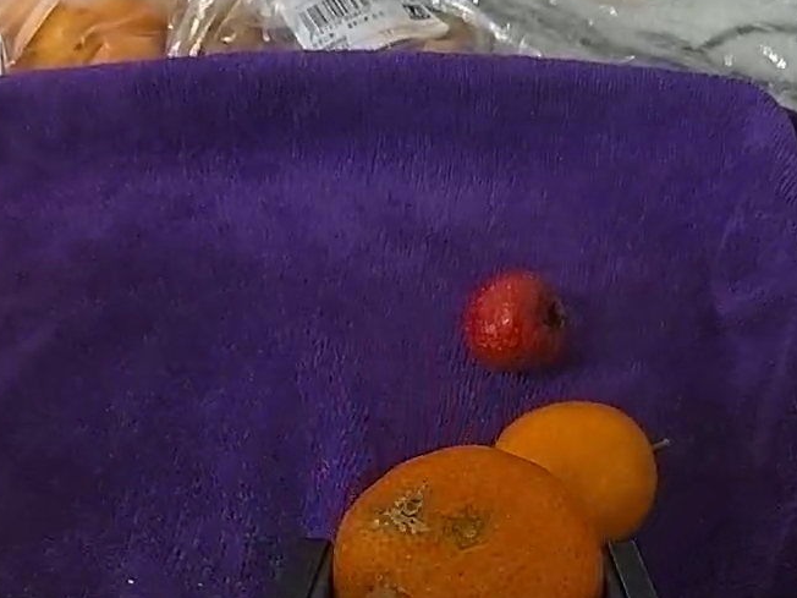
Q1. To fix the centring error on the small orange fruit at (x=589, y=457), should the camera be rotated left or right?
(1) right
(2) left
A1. 1

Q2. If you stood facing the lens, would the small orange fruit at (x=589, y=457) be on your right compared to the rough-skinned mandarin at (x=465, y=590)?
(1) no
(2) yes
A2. 1

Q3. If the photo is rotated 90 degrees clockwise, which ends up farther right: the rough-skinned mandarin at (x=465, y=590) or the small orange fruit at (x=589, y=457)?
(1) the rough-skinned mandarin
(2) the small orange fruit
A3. 2

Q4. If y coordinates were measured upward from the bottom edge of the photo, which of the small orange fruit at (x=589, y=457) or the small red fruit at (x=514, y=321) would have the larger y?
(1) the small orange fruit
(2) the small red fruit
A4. 2

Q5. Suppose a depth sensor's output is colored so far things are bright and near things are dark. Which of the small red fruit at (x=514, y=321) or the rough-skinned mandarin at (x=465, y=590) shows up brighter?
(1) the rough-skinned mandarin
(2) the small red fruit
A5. 2

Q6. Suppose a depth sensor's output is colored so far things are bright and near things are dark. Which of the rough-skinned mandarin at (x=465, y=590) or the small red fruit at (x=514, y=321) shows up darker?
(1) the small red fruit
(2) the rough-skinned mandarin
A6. 2

